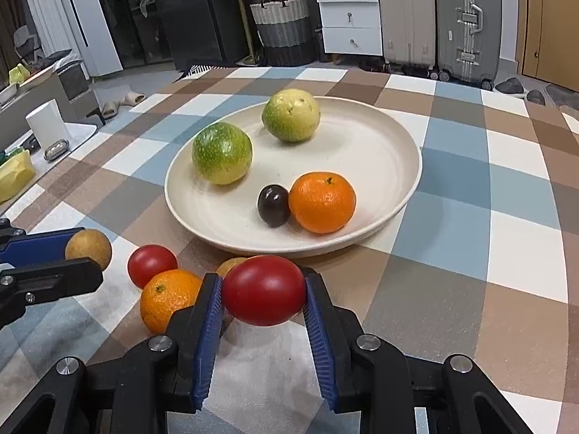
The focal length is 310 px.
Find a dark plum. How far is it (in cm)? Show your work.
Position in the image: (273, 205)
Edges: (271, 185), (275, 228)
Size in pixels = √((275 − 271)² + (228 − 185)²) = 43 px
True size ≈ 3.0 cm
Distance = focal length × true size / size in pixels = 310 × 3.0 / 43 = 21.6 cm
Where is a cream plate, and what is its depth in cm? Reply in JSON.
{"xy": [396, 141], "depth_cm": 25.1}
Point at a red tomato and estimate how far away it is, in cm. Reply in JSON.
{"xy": [264, 290], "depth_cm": 11.3}
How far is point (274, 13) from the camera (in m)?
2.032
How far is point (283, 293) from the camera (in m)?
0.113
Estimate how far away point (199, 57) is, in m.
2.650
